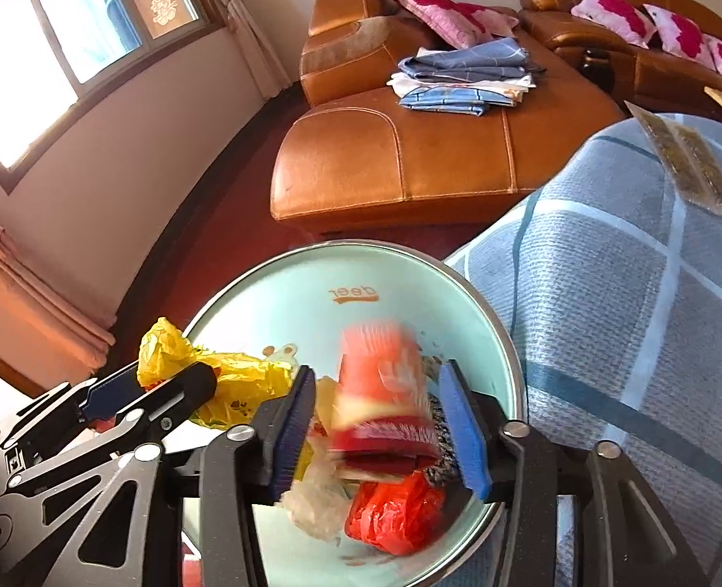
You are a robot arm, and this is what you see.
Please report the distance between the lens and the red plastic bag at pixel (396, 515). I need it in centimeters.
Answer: 15.3 cm.
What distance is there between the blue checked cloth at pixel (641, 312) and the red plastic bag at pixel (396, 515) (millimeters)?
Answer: 167 mm.
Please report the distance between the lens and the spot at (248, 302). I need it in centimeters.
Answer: 22.9 cm.
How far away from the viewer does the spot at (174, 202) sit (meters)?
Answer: 1.491 m.
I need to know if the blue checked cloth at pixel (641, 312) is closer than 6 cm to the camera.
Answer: No.
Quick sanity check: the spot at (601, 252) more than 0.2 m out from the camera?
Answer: No.
